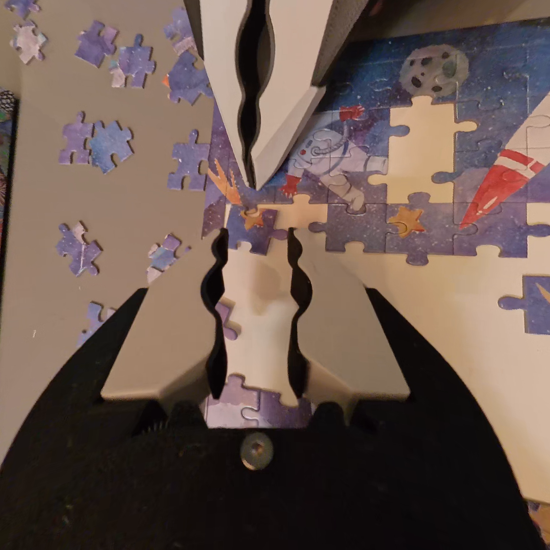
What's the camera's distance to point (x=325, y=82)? The depth is 115 mm.
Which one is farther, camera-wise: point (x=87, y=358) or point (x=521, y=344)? Point (x=521, y=344) is deeper.
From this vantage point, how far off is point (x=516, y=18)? 145 mm from the camera.
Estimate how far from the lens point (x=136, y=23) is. It's roughly 194 mm from the lens.
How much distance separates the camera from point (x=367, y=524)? 45 mm or so.
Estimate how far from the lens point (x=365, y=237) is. Looks like 155 mm.
